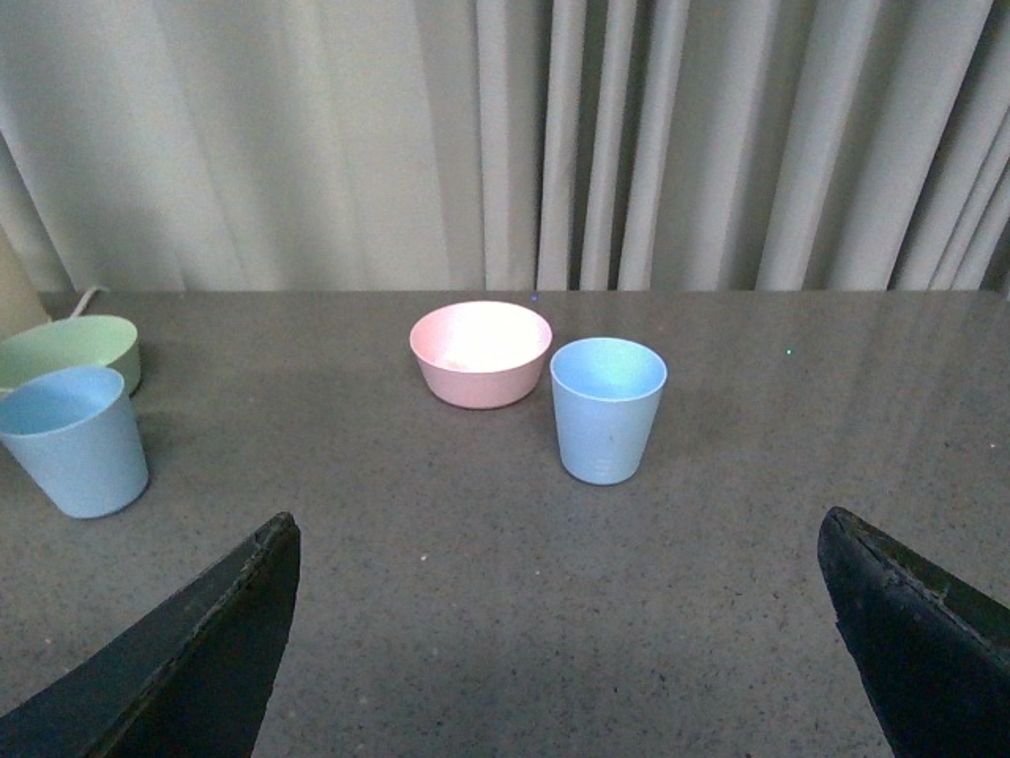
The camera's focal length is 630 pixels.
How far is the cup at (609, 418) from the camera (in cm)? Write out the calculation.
Real span ≈ 10.3 cm
Opposite edges: (609, 338), (609, 484)
Span in pixels = 484 - 338 = 146 px
Distance = focal length × real span / span in pixels = 630 × 10.3 / 146 = 44.4 cm
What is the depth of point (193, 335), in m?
0.644
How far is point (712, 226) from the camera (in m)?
0.681
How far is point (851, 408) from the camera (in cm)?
52.0
